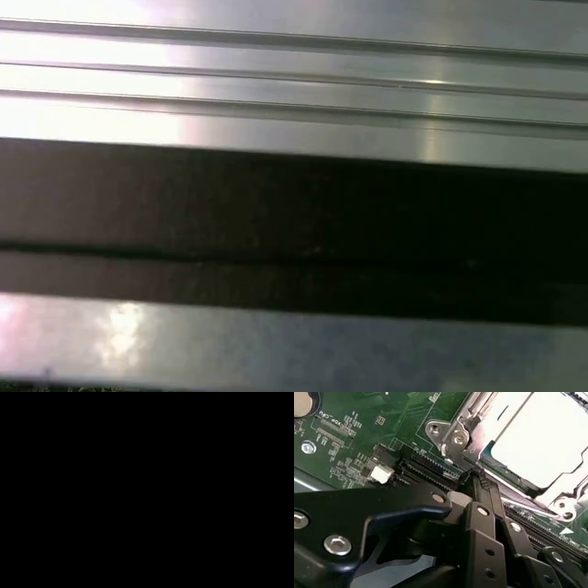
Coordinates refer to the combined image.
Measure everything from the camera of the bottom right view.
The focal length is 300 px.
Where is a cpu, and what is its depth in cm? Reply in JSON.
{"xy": [544, 433], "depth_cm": 14.6}
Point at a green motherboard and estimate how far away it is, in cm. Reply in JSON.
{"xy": [368, 415], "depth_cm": 15.2}
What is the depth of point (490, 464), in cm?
16.0
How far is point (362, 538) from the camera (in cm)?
8.0
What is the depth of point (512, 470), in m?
0.158
